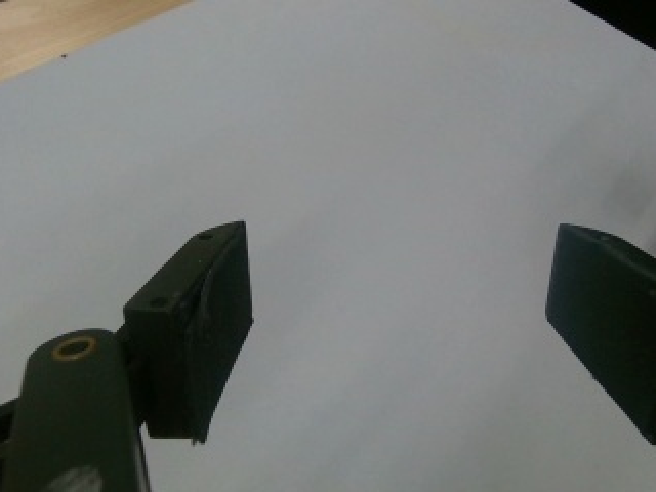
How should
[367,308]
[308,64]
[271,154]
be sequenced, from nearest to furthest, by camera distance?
[367,308] → [271,154] → [308,64]

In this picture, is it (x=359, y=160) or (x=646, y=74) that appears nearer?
(x=359, y=160)

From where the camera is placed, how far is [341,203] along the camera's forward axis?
27.2 cm

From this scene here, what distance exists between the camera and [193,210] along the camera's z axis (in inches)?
10.16

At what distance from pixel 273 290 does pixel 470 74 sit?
239 mm

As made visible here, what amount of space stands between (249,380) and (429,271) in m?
0.12

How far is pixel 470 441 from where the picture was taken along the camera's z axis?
0.692 feet

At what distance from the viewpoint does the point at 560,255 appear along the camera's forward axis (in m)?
0.10

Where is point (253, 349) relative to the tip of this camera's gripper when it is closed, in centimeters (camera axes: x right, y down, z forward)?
(-5.3, 4.3, 10.9)

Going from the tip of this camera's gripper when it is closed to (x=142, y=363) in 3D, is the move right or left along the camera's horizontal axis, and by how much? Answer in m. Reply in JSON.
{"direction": "left", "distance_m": 0.045}

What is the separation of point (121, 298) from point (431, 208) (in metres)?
0.18

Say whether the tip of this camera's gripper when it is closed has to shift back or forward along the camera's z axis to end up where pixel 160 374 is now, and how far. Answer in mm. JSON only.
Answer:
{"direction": "back", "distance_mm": 40}

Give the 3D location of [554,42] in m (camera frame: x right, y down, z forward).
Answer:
(0.201, -0.181, 0.382)

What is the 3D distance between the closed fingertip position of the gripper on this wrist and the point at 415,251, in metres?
0.15

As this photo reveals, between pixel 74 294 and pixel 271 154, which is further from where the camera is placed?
pixel 271 154

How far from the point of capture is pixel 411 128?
310mm

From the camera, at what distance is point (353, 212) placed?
0.883 ft

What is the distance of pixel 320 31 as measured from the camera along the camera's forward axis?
0.35 m

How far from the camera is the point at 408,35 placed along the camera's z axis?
0.36 metres

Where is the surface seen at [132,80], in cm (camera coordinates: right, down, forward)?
(-12.9, -10.9, 30.1)

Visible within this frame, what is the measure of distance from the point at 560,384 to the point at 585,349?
0.17m

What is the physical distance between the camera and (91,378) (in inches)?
2.48

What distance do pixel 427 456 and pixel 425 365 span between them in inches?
1.68

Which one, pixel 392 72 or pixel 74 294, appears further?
pixel 392 72

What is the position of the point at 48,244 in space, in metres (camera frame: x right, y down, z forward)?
(-0.145, 0.000, 0.238)

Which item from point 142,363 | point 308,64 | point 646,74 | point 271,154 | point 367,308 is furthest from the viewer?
point 646,74

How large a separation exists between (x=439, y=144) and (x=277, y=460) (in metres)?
0.22
